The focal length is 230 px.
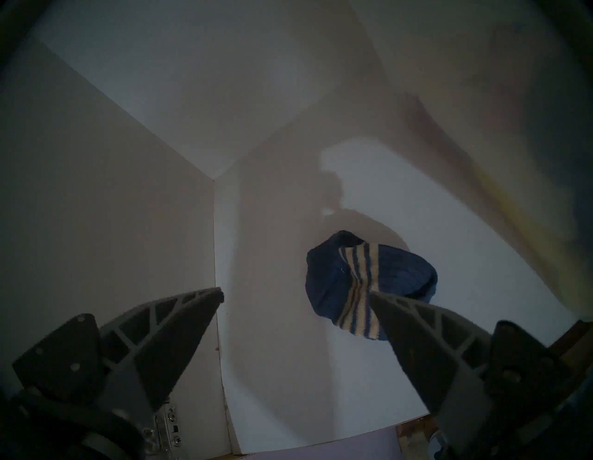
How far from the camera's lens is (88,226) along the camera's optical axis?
23.6cm

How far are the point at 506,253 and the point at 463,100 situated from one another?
155mm

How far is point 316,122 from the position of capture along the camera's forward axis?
424mm

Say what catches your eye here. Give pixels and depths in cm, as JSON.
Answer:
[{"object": "socks", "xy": [362, 282], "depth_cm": 19.3}]

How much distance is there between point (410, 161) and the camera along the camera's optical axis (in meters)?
0.276

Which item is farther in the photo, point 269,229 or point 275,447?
point 269,229

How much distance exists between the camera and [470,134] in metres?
0.183

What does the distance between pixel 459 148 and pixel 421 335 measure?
262mm

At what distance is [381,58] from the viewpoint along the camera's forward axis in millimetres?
239

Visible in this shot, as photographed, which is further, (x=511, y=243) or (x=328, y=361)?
(x=328, y=361)

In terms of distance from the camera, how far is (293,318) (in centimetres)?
27.5

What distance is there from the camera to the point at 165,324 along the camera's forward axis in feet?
0.232

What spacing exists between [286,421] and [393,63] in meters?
0.422

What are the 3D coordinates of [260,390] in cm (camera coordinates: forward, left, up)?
(25.6, 4.2, -19.8)

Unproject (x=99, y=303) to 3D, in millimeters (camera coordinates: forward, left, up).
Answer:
(212, 214, -81)

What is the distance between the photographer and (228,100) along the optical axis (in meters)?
0.412

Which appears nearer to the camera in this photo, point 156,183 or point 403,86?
point 403,86

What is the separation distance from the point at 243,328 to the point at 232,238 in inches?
6.54
